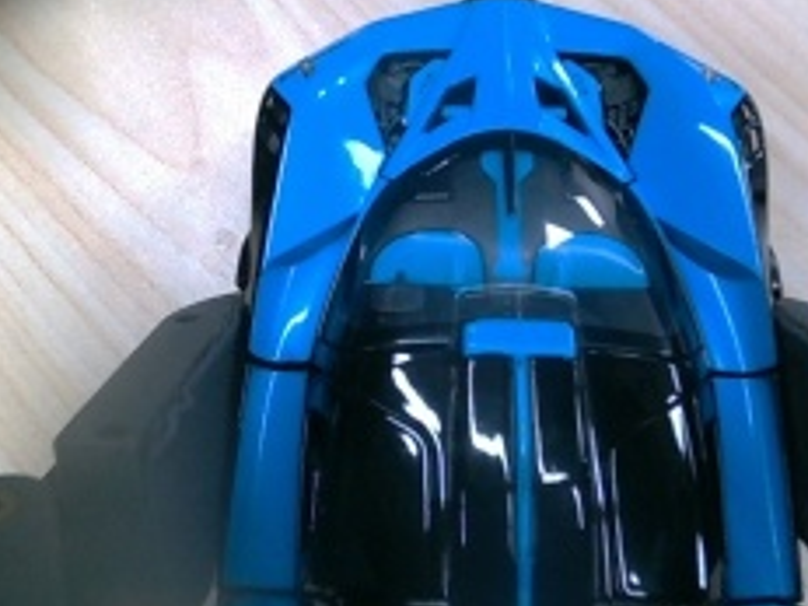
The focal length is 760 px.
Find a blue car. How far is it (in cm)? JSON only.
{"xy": [508, 541], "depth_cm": 6.8}
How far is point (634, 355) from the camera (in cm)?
7.6
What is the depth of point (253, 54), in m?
0.133
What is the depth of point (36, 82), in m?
0.131
